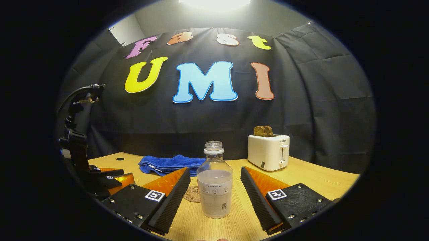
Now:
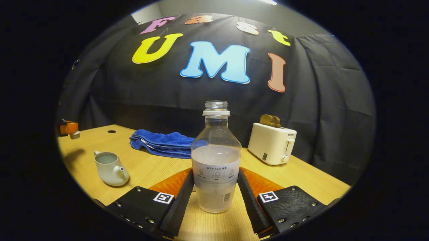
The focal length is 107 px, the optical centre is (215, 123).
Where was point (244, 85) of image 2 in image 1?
[233, 102]
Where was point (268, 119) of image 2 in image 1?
[260, 130]
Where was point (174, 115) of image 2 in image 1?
[174, 139]
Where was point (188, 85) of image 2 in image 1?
[182, 111]
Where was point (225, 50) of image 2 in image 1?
[209, 69]
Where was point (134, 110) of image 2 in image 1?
[137, 138]
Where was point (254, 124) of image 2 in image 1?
[249, 136]
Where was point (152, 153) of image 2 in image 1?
[161, 175]
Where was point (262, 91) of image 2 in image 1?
[252, 103]
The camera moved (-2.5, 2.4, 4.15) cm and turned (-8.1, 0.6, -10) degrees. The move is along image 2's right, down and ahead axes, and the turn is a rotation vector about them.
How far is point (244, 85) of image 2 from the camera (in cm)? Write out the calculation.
In image 1: (233, 102)
Lens distortion: too large to triangulate
Depth by eye ≈ 47.4 cm
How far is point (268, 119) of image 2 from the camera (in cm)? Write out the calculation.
In image 1: (260, 130)
Lens distortion: too large to triangulate
Depth by eye ≈ 37.8 cm
